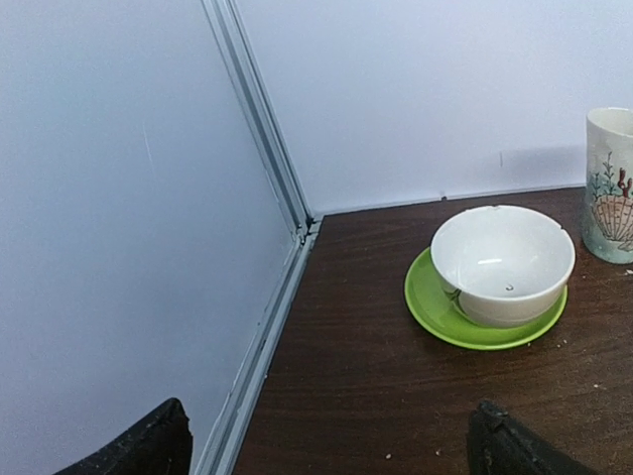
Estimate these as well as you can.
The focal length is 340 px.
Q: From the camera, how far is the spot at pixel 173,338? A rough figure will do. Say it as you would aloud.
A: twenty-six centimetres
Q: Which object has the greater depth, the spot at pixel 327,374 or the spot at pixel 264,108?
A: the spot at pixel 264,108
Q: Guess how far the spot at pixel 142,274 is from the lens. A rough figure will do. Say it as you would aloud.
A: twenty-four centimetres
Q: The spot at pixel 502,417 closer than 3.2 centimetres to the lens? (yes/no)
A: no
Q: The spot at pixel 264,108 and the spot at pixel 327,374: distance? A rough figure will do. Say it as you would aloud.
A: thirty-five centimetres
